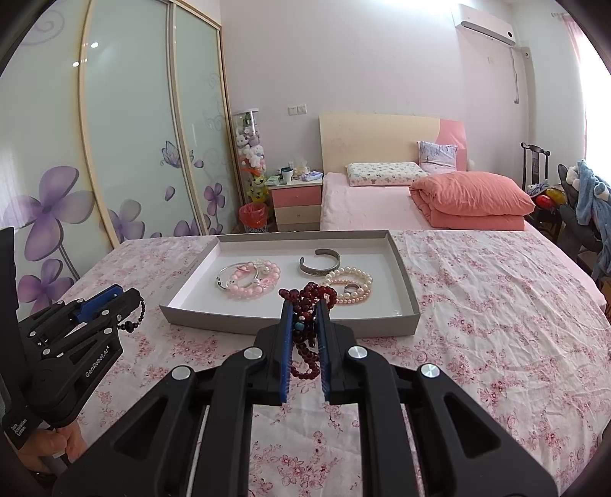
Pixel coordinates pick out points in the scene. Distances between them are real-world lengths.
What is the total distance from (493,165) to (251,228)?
8.967ft

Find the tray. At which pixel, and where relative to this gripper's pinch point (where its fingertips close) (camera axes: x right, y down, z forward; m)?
[388,290], offset (0.113, 0.022, 0.177)

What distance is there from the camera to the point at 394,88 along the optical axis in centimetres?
173.6

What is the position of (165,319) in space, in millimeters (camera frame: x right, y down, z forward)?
(-205, 105, 292)

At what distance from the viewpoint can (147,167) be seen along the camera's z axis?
42.34 inches

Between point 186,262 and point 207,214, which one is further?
point 207,214

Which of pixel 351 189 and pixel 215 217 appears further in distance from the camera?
pixel 215 217

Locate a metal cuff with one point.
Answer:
(320, 262)

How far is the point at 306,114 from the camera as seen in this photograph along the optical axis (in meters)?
1.969

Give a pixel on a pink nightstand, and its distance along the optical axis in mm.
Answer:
[296,207], 2059 mm

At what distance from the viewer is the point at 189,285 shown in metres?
0.344

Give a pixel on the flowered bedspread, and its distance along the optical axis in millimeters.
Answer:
(497,325), 213 millimeters

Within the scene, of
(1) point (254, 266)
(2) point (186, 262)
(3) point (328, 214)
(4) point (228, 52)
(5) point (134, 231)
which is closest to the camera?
(1) point (254, 266)

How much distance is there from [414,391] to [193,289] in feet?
1.185

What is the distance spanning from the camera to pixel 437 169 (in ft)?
5.784

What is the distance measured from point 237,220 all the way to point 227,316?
2.189 m

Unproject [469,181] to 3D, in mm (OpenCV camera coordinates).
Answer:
(890, -359, 1009)

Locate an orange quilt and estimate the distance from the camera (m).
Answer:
(474, 199), 0.945 m

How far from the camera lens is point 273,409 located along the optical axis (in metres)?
0.179

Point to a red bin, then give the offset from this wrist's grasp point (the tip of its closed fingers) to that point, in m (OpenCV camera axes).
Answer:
(253,214), offset (-0.448, -0.325, 1.864)

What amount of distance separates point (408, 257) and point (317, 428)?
30.6cm

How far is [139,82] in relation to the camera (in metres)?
0.846

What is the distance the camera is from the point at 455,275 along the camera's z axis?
0.313m
